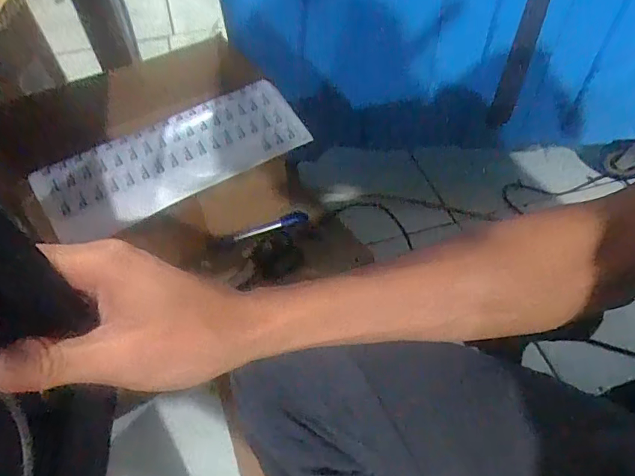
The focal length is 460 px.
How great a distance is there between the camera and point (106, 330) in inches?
8.38

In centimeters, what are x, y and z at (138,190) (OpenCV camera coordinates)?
(-16.6, -4.4, 42.4)

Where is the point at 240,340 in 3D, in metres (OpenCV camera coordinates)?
(-0.039, 0.052, 0.233)

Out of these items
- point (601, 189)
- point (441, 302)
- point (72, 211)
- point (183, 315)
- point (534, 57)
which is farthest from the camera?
point (601, 189)

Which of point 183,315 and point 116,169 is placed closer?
point 183,315

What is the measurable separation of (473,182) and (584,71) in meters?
0.246

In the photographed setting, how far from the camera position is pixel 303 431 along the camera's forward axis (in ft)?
1.119

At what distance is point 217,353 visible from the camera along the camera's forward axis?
22.6 cm

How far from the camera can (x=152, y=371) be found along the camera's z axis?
0.211 m

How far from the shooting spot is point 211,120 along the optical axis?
47.1cm

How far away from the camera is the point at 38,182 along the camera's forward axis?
1.370 ft

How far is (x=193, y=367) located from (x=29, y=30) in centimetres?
58.0

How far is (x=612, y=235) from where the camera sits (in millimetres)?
282

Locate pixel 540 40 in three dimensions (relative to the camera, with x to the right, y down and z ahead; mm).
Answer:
(265, -235, 546)

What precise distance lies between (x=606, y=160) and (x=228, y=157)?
0.672m

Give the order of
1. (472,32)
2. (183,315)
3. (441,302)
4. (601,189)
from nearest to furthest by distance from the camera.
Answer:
(183,315) → (441,302) → (472,32) → (601,189)

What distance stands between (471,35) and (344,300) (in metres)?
0.390

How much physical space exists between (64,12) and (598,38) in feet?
2.255

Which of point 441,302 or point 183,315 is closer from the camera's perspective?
point 183,315

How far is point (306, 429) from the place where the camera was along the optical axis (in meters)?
0.340

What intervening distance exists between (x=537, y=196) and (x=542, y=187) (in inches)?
1.23

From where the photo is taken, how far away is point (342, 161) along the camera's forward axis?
28.49 inches

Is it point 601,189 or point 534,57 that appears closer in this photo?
point 534,57
